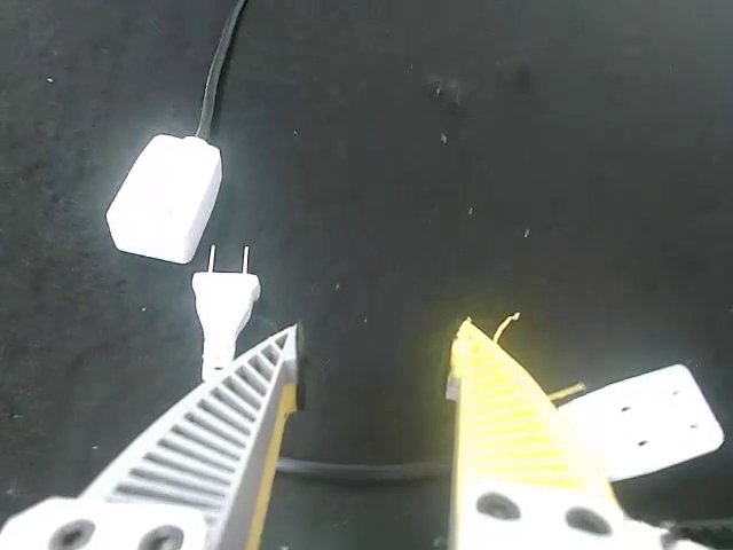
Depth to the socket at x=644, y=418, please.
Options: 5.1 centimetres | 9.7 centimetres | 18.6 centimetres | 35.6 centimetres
18.6 centimetres

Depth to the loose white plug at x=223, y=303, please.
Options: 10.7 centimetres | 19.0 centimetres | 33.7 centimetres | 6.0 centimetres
19.0 centimetres

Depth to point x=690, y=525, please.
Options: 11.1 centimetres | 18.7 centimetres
18.7 centimetres

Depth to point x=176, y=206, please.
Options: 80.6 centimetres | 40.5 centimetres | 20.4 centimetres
20.4 centimetres

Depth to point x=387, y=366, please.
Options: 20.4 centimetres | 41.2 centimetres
20.4 centimetres

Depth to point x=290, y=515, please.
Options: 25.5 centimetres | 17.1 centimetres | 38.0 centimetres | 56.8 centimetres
17.1 centimetres

